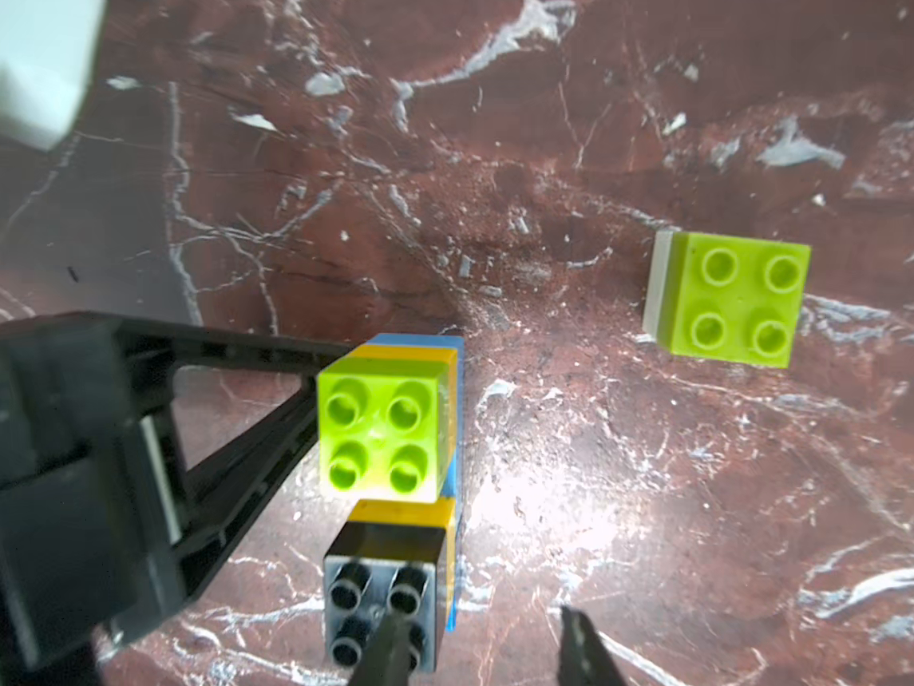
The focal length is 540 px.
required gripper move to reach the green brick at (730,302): Right: 6.6 cm; up: 3.0 cm; forward: 7.1 cm.
